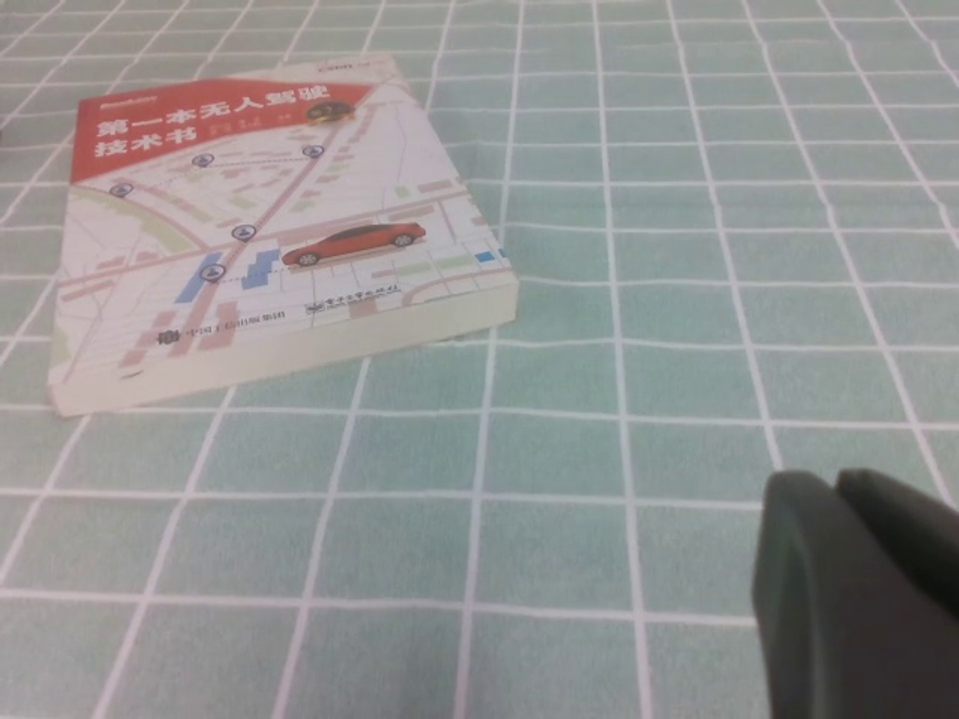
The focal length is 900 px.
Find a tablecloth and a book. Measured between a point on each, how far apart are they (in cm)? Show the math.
Tablecloth: at (719, 225), depth ≈ 39.5 cm
Book: at (256, 225), depth ≈ 38.8 cm
Offset across the image ≈ 19.9 cm
Depth offset = 39.5 - 38.8 = 0.7 cm
Straight-line distance = √(offset across the image² + depth offset²) = √(19.9² + 0.7²) = 19.9 cm
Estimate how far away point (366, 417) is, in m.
0.318
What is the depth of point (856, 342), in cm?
33.2
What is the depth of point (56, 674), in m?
0.250
